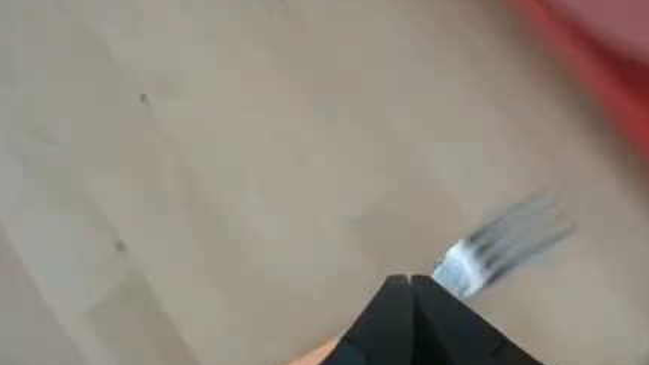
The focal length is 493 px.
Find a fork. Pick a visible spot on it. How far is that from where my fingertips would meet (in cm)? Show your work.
Where the fingertips would meet: pixel (408, 304), depth: about 10.9 cm
Fork: pixel (506, 244), depth: about 22.0 cm
Ahead = object depth - fingertip depth = 22.0 - 10.9 = 11.1 cm
Right of the fingertips: about 5.5 cm
Down from the fingertips: about -0.8 cm
Total distance = sqrt(ahead^2 + right^2 + down^2) = sqrt(11.1^2 + 5.5^2 + (-0.8)^2) = 12.4 cm
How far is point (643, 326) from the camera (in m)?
0.210
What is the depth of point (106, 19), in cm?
25.4
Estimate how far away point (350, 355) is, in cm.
6.7
